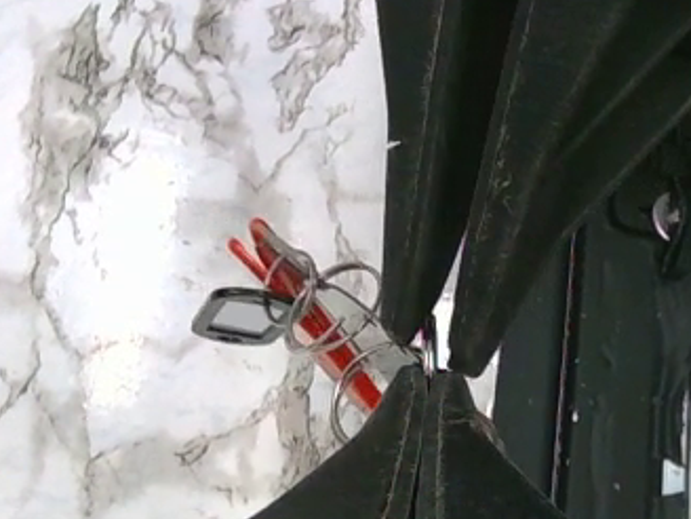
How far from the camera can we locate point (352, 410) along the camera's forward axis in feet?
1.158

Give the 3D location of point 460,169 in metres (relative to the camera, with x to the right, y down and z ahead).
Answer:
(0.020, -0.015, 0.139)

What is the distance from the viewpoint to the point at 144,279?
35.8cm

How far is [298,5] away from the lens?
0.409m

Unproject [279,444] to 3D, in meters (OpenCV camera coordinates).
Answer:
(-0.027, 0.076, 0.346)

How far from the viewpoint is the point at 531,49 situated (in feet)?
0.385

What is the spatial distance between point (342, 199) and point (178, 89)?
88 millimetres

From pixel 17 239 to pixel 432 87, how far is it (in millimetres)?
271

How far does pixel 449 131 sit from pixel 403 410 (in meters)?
0.044

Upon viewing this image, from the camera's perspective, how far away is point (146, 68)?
1.269ft

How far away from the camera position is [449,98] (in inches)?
5.03

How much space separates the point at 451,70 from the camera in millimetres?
126

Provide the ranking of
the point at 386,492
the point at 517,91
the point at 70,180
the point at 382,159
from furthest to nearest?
the point at 382,159 > the point at 70,180 > the point at 517,91 > the point at 386,492

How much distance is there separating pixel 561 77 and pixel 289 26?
30.5 centimetres

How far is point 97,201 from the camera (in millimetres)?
365

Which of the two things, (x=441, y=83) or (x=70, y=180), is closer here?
(x=441, y=83)

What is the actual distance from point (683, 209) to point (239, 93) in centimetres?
22.1

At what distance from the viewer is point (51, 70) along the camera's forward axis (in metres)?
0.380

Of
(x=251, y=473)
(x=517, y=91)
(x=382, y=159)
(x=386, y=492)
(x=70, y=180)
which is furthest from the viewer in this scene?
(x=382, y=159)

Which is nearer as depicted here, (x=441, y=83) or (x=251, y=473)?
(x=441, y=83)

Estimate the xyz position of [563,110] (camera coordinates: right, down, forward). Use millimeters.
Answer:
(32, -22, 120)

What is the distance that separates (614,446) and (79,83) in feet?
0.949

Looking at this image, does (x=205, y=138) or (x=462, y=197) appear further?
(x=205, y=138)
